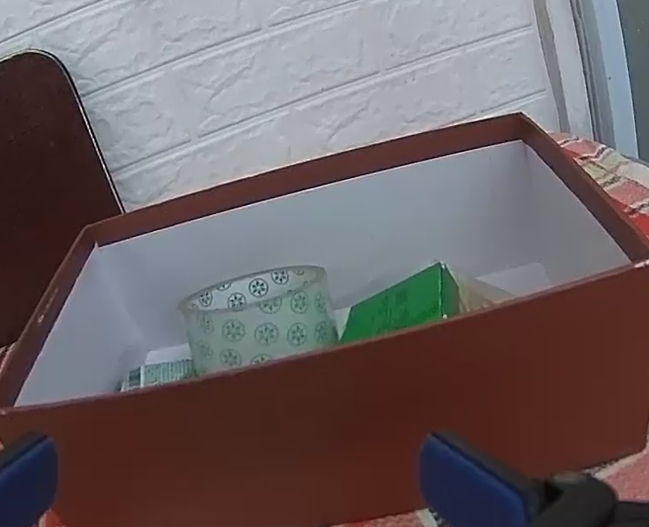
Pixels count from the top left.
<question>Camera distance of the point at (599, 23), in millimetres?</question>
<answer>623</answer>
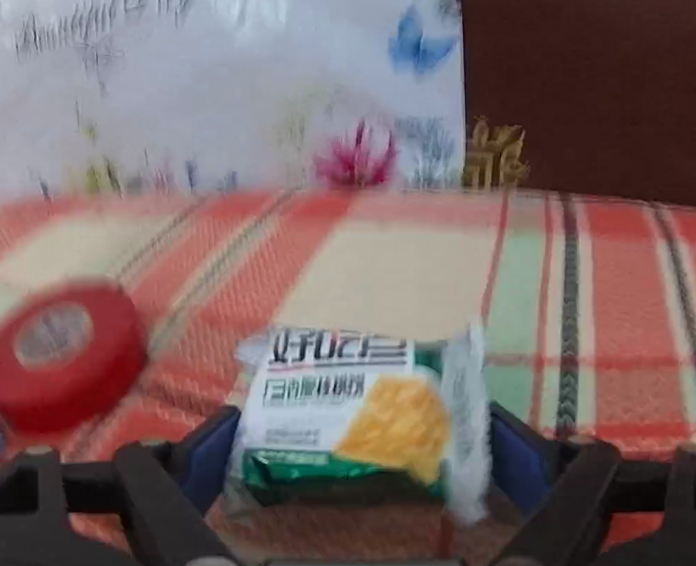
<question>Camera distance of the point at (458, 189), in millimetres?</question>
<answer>290</answer>
